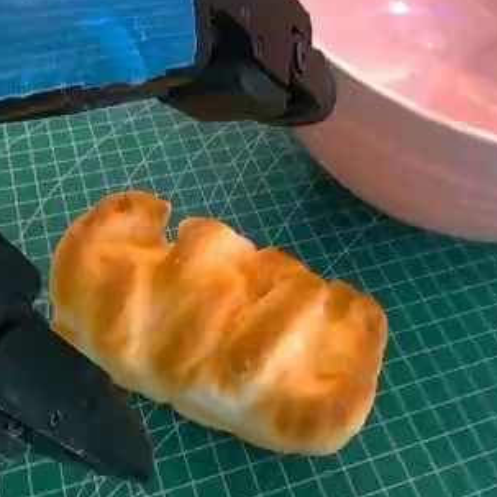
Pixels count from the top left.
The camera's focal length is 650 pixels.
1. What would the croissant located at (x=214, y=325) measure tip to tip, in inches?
4.1 inches, roughly.
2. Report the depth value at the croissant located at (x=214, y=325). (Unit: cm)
Roughly 18.6 centimeters.
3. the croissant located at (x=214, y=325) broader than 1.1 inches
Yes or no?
Yes
